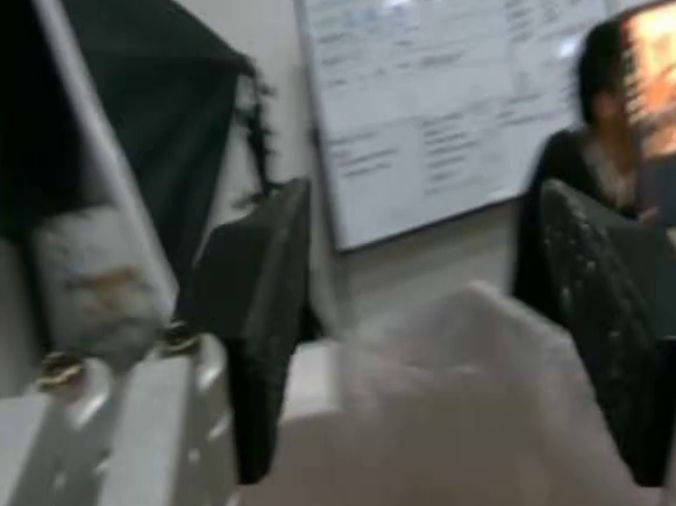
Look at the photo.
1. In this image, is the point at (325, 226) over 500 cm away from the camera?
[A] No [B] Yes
A
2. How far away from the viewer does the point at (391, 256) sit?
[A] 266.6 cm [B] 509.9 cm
A
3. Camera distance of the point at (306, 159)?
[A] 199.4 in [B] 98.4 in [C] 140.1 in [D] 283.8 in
B
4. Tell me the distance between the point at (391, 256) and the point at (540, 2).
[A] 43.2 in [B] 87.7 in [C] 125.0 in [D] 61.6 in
A
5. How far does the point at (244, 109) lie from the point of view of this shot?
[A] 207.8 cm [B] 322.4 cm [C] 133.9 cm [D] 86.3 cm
C
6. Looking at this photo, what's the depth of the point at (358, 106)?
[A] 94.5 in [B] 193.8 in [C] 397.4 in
A
